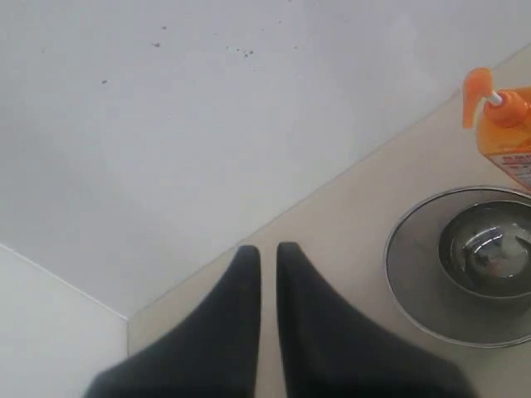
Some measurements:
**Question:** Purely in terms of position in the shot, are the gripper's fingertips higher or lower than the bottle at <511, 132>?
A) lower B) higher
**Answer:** A

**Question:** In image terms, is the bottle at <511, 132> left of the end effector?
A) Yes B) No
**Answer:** B

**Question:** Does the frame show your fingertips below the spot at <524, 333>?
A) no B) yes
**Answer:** A

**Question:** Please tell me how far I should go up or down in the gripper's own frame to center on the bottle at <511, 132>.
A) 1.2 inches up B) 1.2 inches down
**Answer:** B

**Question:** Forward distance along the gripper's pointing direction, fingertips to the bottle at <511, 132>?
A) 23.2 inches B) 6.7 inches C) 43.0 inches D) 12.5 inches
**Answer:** D

